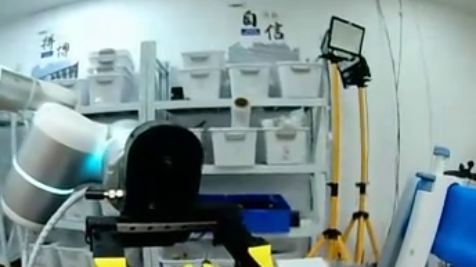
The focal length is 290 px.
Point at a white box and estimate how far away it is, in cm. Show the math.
Location: (231, 143)
Edge pixels: (213, 146), (255, 146)
Size in pixels = 255 − 213 = 42 px
Real size ≈ 24.9 cm
Distance = focal length × real size ÷ size in pixels = 290 × 24.9 ÷ 42 = 171.9 cm
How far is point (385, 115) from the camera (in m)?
2.131
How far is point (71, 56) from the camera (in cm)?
250.5
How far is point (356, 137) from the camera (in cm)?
214.6
